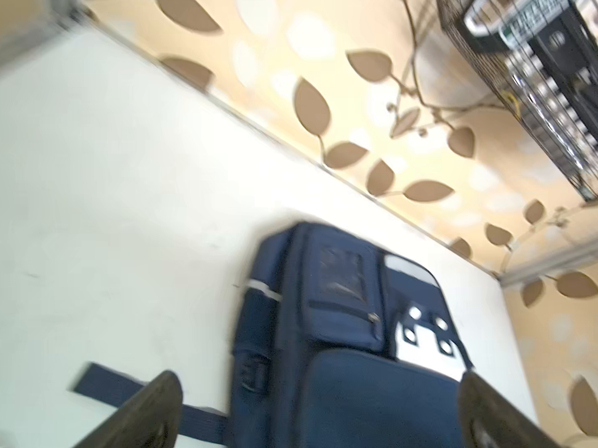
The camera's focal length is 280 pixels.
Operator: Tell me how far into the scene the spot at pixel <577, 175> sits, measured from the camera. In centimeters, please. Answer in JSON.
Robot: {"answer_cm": 37.3}
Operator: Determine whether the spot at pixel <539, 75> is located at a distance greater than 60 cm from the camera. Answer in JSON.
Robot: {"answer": false}
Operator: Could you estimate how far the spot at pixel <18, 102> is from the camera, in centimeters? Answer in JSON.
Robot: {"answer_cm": 38.5}
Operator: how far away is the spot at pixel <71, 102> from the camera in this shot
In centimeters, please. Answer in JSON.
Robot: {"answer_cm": 41.8}
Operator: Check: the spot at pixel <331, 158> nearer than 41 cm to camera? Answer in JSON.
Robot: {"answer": false}
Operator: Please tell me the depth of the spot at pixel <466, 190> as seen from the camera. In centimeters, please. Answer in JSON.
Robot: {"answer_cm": 63.7}
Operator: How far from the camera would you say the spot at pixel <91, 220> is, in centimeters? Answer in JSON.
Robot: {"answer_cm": 35.4}
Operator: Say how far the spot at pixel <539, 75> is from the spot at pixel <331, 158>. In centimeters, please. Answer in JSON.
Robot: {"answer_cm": 39.0}
